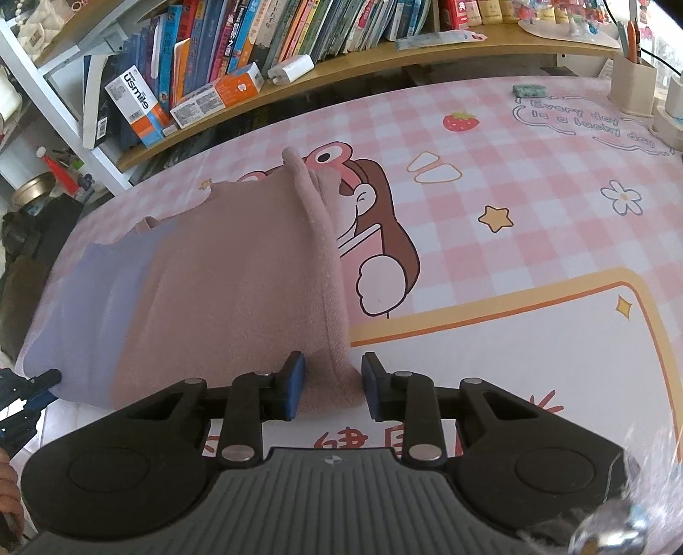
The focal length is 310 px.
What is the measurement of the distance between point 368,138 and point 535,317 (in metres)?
0.240

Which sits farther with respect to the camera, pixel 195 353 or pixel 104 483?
pixel 195 353

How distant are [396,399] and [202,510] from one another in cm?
6.5

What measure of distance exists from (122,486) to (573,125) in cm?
39.9

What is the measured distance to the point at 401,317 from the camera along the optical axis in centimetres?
18.9

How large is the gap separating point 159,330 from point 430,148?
277mm

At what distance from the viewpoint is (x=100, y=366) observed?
0.219 meters

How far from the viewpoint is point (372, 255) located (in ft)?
0.730

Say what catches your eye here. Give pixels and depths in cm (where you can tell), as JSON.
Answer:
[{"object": "pen holder", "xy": [631, 86]}, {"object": "pink checked table mat", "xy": [512, 179], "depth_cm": 21.6}, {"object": "small eraser", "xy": [529, 89], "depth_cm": 26.5}]

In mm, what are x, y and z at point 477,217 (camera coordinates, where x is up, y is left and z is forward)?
(48, -106, 209)

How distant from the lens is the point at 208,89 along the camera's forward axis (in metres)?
0.384

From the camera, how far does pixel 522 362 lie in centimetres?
14.8

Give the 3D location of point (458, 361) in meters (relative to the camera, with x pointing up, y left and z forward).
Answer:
(-0.043, -0.071, 0.162)

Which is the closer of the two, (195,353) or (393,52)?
(195,353)

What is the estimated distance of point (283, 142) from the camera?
358 millimetres

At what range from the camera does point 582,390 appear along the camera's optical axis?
0.410 feet

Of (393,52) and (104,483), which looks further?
(393,52)

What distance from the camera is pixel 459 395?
0.085 m
